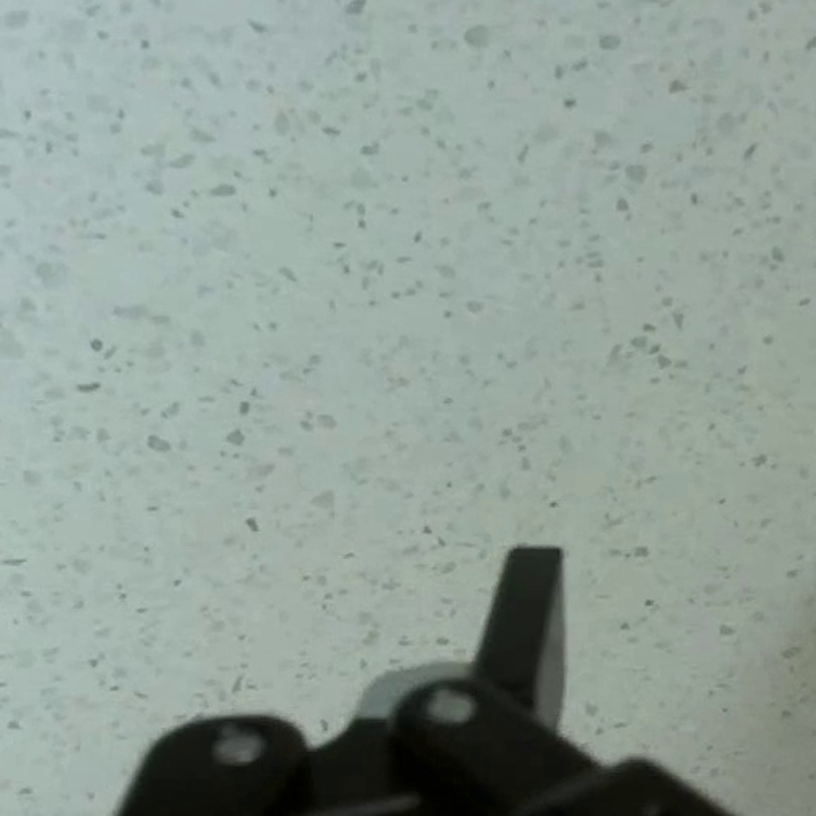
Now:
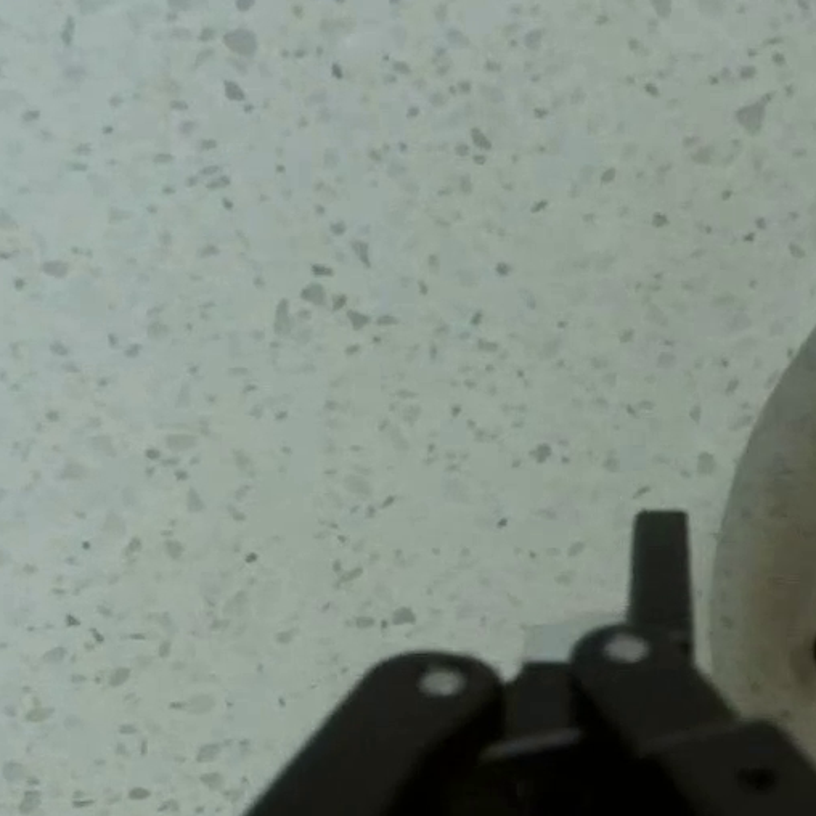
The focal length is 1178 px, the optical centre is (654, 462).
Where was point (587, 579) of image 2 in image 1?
[767, 541]
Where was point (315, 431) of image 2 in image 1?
[616, 429]
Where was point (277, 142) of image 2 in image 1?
[641, 242]
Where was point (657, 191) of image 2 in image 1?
out of view
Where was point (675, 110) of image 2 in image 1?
out of view
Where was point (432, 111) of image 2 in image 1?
[749, 233]
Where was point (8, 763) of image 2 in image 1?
[365, 613]
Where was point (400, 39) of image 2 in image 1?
[741, 183]
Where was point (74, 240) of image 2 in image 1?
[491, 290]
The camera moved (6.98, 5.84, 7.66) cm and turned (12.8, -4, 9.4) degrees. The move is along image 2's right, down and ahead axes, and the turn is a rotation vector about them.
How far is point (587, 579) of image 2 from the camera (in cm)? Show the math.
In image 1: (767, 541)
Lens distortion: small
Without the rotation = (767, 541) rotated by (-12.8, 4, -9.4) degrees = (891, 787)
Shift in x = 891 - 587 = 304 px
Pixels from centre = 891 - 654 = 237 px
Depth = (focal length * move right - pixels from centre * move ahead) / shift = (1178 * 6.98 - 237 * 7.66) / 304 = (8222.44 - 1815.42) / 304 = 6407.02 / 304 = 21.1 cm
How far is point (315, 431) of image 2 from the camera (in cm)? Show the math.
In image 1: (616, 429)
Lens distortion: small
Without the rotation = (616, 429) rotated by (-12.8, 4, -9.4) degrees = (715, 694)
Shift in x = 715 - 315 = 400 px
Pixels from centre = 715 - 654 = 61 px
Depth = (focal length * move right - pixels from centre * move ahead) / shift = (1178 * 6.98 - 61 * 7.66) / 400 = (8222.44 - 467.26) / 400 = 7755.18 / 400 = 19.4 cm
